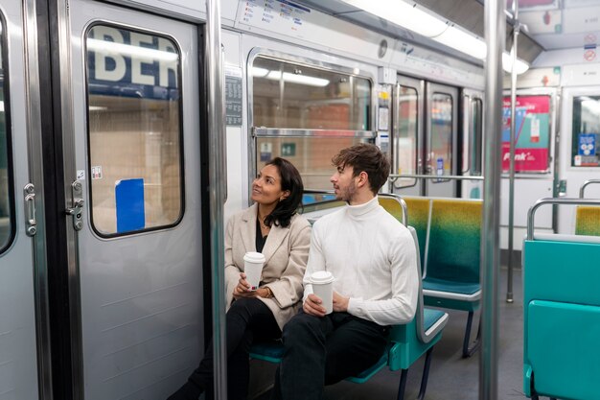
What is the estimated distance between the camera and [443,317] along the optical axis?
11.4 ft

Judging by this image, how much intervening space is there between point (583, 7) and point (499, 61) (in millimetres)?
4539

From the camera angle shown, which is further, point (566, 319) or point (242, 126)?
point (242, 126)

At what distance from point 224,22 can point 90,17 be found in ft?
2.76

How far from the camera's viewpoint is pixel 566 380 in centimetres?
259

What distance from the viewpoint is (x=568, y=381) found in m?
2.59

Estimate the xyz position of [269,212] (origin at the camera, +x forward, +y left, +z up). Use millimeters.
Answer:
(3367, 168, -69)

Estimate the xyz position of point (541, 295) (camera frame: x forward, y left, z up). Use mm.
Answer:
(2635, -1049, -417)

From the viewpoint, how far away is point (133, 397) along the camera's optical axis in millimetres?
3084

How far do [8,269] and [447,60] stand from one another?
5.19m

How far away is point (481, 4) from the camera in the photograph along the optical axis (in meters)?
5.19

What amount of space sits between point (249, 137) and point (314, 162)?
1321mm

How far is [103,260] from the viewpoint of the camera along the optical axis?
286 centimetres

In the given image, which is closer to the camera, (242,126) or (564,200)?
(564,200)

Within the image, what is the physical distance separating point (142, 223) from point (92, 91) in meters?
0.70

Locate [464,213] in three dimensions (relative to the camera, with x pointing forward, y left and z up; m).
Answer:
(4.21, -1.14, -0.09)

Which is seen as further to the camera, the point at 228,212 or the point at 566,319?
the point at 228,212

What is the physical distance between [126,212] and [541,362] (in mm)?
2049

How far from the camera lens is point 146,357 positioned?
3.14 meters

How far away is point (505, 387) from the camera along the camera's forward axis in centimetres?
377

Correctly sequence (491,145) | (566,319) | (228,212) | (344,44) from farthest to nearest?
(344,44), (228,212), (566,319), (491,145)

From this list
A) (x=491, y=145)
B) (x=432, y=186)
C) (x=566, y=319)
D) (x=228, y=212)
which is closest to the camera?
(x=491, y=145)

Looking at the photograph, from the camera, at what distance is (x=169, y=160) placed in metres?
3.22
